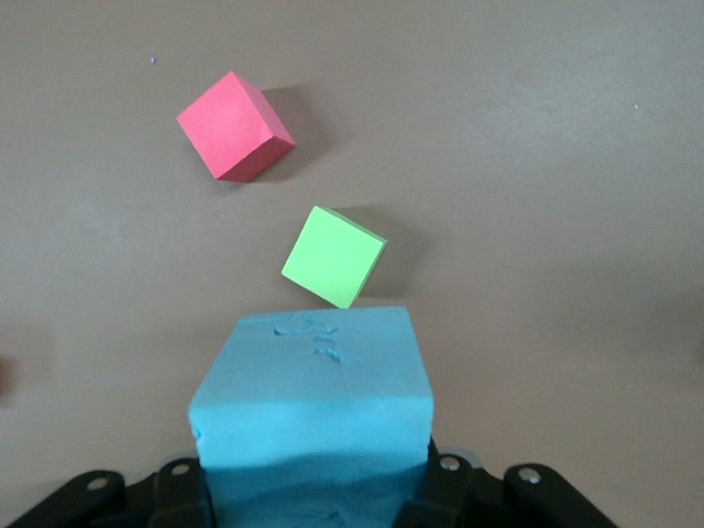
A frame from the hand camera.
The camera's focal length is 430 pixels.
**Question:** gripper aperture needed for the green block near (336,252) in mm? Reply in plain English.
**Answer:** Edge to edge, the green block near (336,252) spans 61 mm.

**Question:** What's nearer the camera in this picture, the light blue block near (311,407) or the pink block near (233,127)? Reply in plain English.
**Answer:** Checking the light blue block near (311,407) against the pink block near (233,127), the one with less depth is the light blue block.

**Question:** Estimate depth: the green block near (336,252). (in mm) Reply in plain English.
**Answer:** In this image, the depth of the green block near (336,252) is roughly 326 mm.

